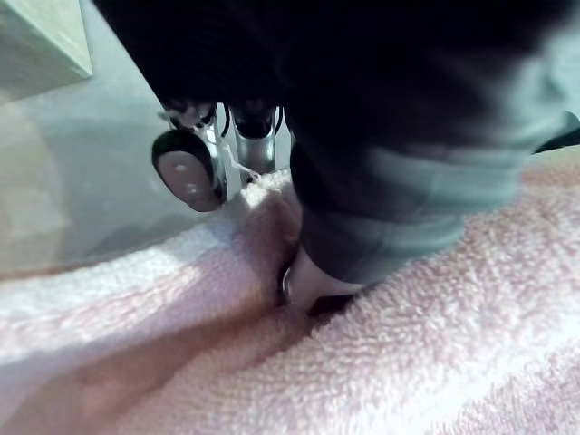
How far into the scene is the surface at (269,99), counting from the camera? Use inches. Number only. -> 2.8
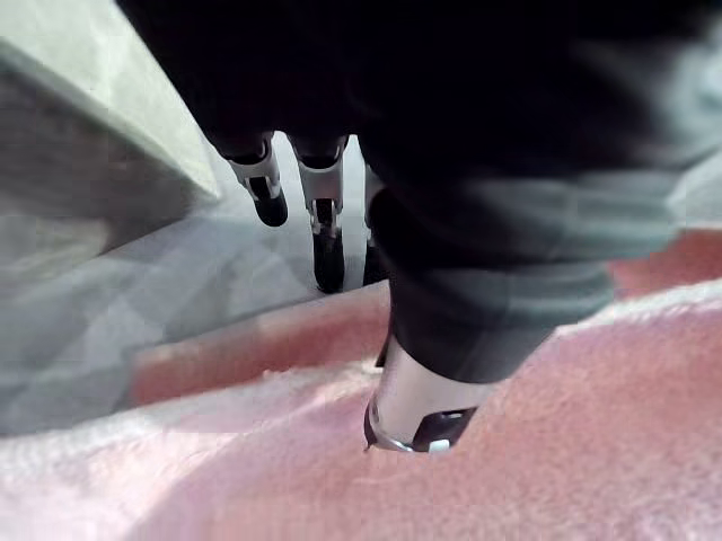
How far into the scene is the surface at (519,231), counting from the camera? Use inches. Number only. -> 2.0
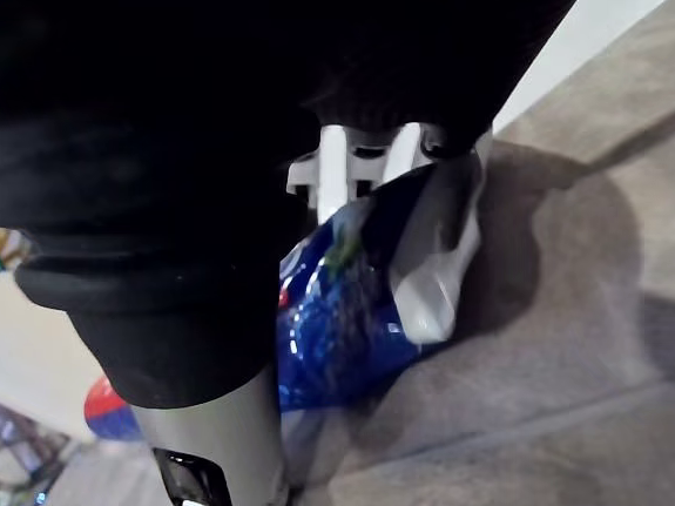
How far into the scene is the surface at (268,366), counting from the camera? Use inches. Number only. -> 2.9
